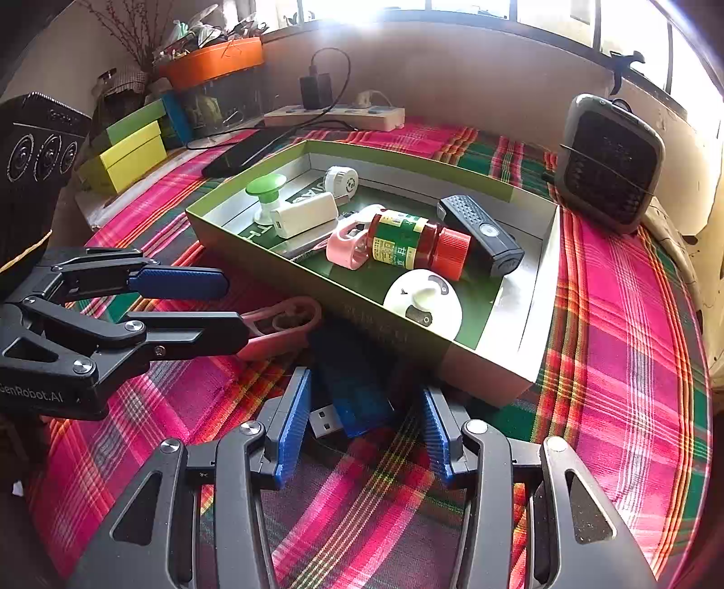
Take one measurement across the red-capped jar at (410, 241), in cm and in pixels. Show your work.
True span: about 5.6 cm
Edge pixels: (368, 230), (465, 257)
Apparent span = sqrt((465 - 368)^2 + (257 - 230)^2) = 101 px
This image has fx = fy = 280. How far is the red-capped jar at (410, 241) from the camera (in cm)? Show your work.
Distance from the camera = focal length * true span / apparent span = 280 * 5.6 / 101 = 15.5 cm
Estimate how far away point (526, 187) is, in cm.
23.8
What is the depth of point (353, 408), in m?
0.109
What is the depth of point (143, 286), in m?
0.118
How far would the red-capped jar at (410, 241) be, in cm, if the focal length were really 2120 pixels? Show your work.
Distance from the camera = focal length * true span / apparent span = 2120 * 5.6 / 101 = 117.5 cm
